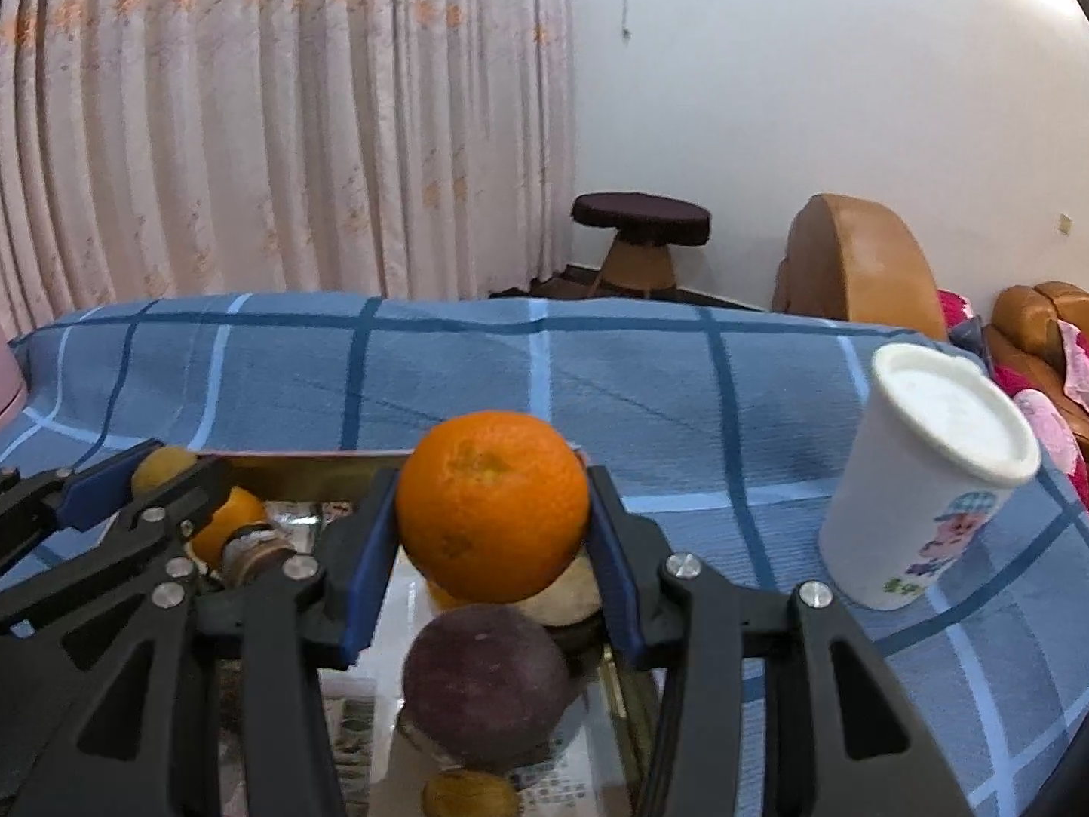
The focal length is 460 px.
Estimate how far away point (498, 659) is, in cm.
10.2
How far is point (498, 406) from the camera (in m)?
0.244
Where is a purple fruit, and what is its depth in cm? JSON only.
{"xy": [488, 684], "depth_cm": 9.7}
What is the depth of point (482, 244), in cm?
194.4
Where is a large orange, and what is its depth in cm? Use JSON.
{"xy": [494, 507], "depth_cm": 8.9}
